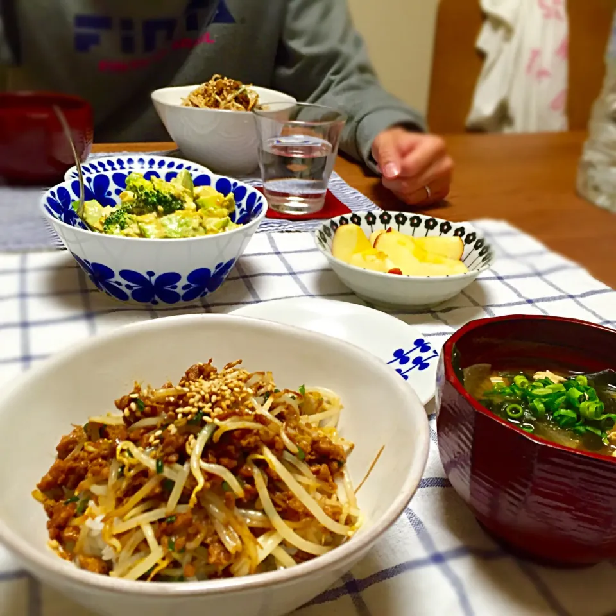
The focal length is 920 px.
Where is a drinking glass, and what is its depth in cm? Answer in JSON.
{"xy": [298, 154], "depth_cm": 73.3}
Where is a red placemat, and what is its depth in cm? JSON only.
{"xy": [324, 213], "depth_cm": 72.8}
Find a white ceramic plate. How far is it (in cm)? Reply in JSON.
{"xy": [360, 333], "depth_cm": 53.8}
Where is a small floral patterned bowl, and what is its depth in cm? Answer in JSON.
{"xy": [153, 256], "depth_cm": 54.0}
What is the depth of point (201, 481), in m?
0.385
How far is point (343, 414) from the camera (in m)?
0.436
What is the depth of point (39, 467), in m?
0.404
